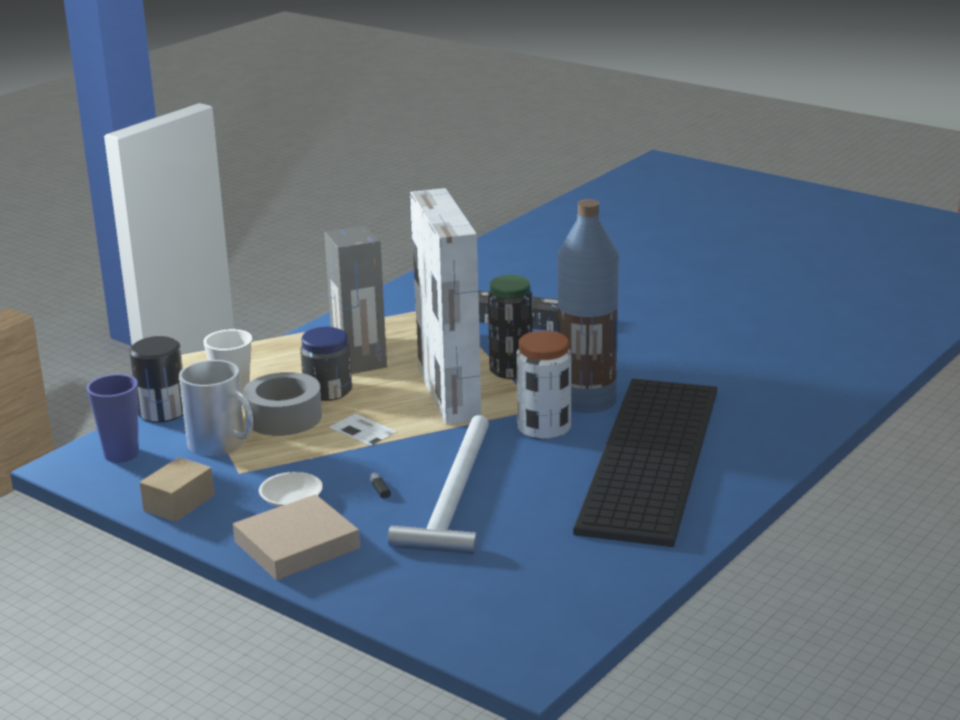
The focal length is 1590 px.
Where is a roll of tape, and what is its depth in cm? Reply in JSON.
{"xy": [284, 403], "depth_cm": 227.5}
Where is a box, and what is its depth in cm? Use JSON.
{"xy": [296, 536], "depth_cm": 199.3}
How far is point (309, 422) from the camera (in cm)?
230.0
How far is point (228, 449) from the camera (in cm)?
224.3
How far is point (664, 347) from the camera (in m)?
2.526
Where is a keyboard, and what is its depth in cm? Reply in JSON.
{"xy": [648, 464], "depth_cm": 215.9}
